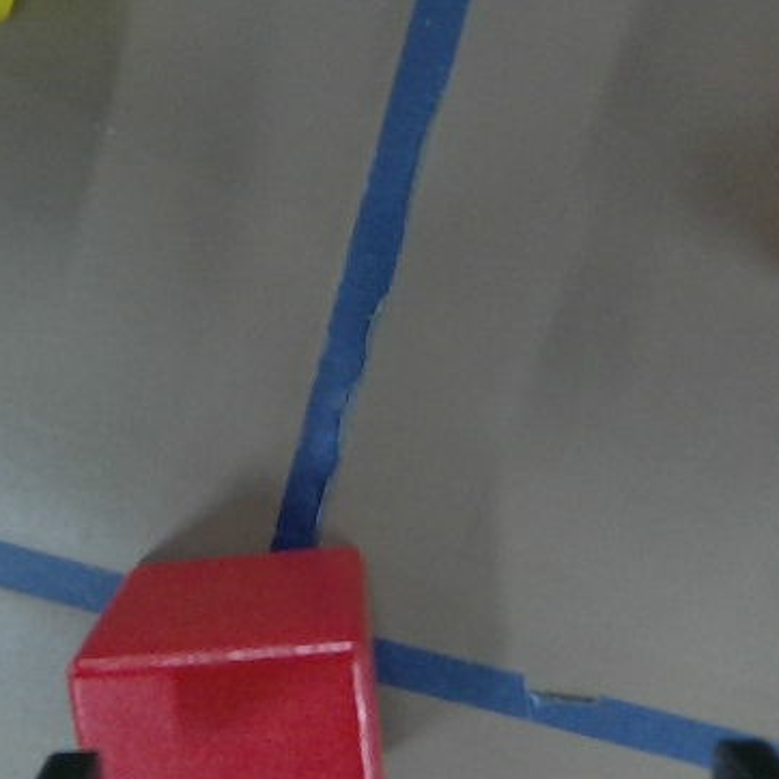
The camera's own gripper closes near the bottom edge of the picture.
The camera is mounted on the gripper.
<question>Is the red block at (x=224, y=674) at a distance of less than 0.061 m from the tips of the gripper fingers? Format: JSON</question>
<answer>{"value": true}</answer>
